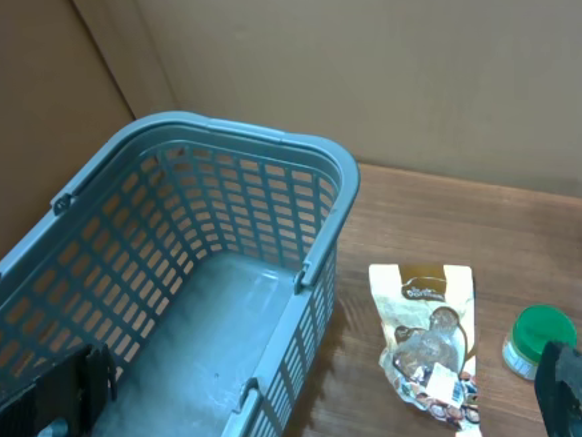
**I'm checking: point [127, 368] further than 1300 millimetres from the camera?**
no

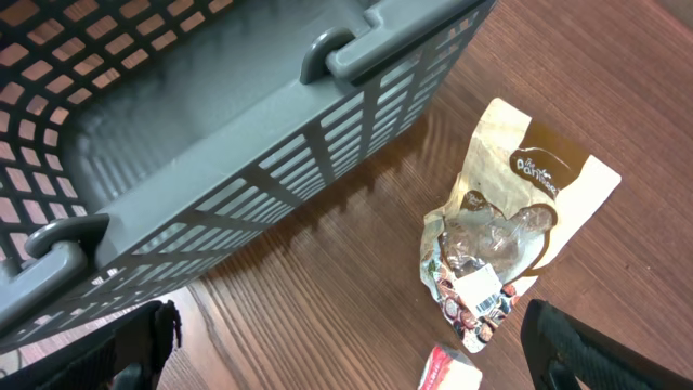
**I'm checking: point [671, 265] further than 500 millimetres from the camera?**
no

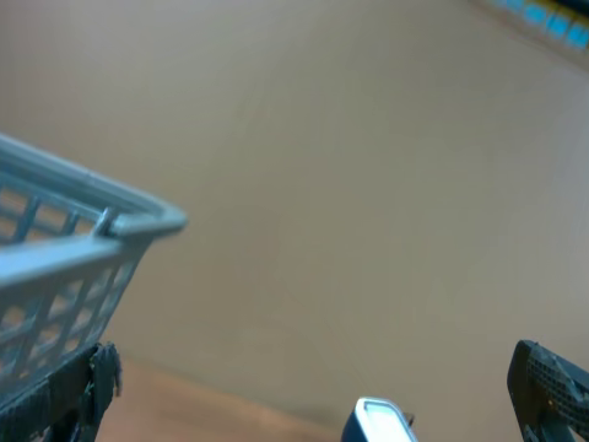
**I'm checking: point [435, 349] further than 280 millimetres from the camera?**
yes

